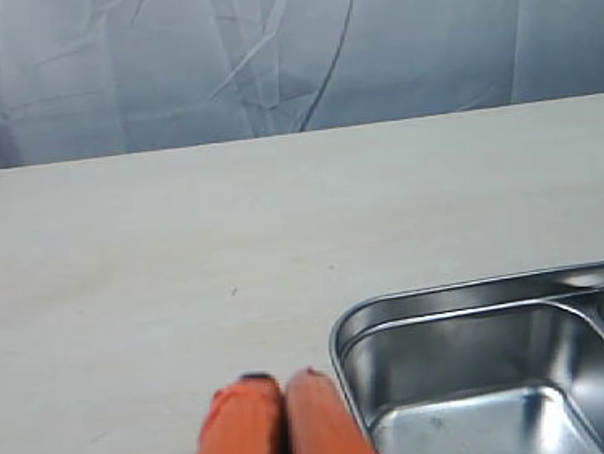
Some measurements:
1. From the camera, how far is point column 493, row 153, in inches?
25.6 in
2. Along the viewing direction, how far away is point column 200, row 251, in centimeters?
52.8 cm
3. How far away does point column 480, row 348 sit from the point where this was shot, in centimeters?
38.6 cm
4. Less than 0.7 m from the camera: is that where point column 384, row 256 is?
Yes
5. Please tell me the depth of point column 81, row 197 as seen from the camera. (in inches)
23.7 in
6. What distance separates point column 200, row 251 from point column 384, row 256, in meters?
0.122 m
